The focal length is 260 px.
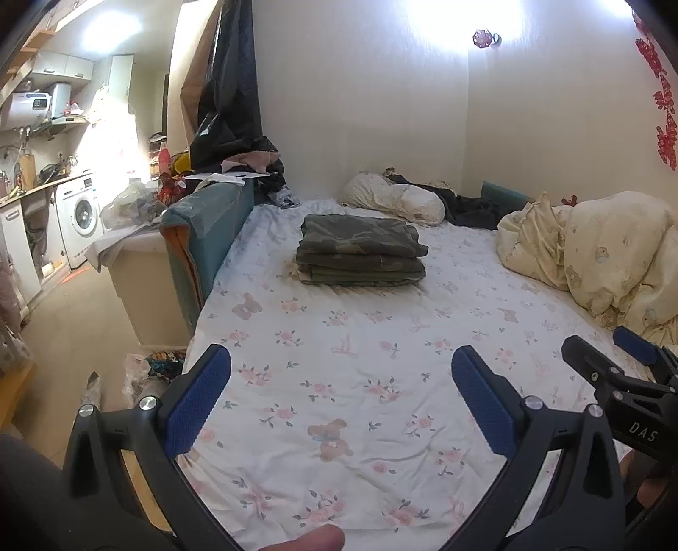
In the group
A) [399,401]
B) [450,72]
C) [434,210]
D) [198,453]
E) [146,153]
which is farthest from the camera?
[146,153]

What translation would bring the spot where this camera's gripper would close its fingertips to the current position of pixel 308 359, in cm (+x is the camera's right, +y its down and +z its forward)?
(-5.2, 10.8, 27.8)

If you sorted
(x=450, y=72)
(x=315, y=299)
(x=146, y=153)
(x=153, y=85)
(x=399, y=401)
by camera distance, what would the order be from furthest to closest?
1. (x=146, y=153)
2. (x=153, y=85)
3. (x=450, y=72)
4. (x=315, y=299)
5. (x=399, y=401)

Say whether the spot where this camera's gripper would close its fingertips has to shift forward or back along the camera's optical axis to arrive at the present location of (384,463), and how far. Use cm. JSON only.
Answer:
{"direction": "forward", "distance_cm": 11.9}

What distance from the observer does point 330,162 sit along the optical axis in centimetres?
154.4

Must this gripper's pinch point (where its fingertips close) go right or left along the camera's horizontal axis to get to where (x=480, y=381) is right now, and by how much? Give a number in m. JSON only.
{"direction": "right", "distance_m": 0.052}

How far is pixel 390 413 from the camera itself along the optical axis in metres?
0.322

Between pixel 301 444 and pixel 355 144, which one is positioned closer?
pixel 301 444

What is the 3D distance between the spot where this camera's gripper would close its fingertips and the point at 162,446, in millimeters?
98

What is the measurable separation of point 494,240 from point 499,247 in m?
0.164

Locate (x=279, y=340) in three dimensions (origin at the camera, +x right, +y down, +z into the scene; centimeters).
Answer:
(-10.7, 12.2, 44.2)

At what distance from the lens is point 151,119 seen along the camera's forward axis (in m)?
2.223

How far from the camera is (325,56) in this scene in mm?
1211

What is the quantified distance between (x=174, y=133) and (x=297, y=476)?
5.619ft

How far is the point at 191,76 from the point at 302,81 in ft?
2.344

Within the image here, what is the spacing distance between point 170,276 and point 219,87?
0.746 meters

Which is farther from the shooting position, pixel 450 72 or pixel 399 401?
pixel 450 72

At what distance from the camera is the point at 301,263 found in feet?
2.016

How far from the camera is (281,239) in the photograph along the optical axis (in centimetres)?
86.5

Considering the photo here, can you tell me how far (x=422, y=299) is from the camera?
59.1 centimetres

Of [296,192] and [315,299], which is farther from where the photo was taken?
[296,192]

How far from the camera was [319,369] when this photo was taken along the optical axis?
0.390m

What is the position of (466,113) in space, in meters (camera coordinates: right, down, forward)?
(0.936, -1.178, 1.516)

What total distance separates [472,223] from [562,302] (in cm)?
70.8

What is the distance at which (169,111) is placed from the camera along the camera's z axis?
3.638ft

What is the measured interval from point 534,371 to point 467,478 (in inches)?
10.44

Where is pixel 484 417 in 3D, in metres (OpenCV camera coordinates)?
(0.051, 0.052, 0.072)
